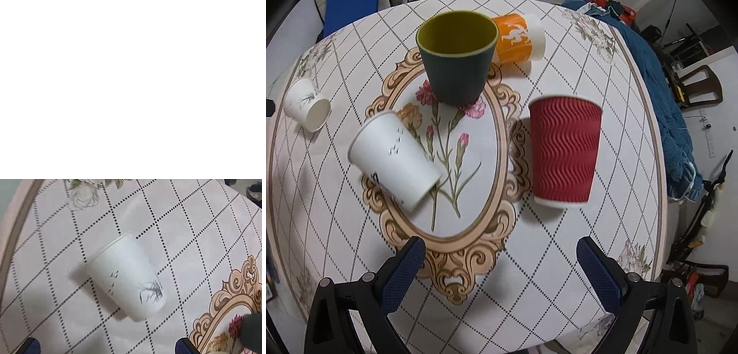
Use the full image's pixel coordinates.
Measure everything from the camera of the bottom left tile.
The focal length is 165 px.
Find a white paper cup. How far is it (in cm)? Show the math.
Position in the image: (127, 280)
Edges: (107, 295), (151, 265)
Span in the image = sqrt((151 - 107)^2 + (295 - 265)^2) = 53 px
Physical span: about 5.5 cm
Depth = focal length * physical span / span in the image = 165 * 5.5 / 53 = 17.1 cm
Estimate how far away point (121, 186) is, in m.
0.215
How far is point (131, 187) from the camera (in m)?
0.215
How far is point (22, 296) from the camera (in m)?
0.219
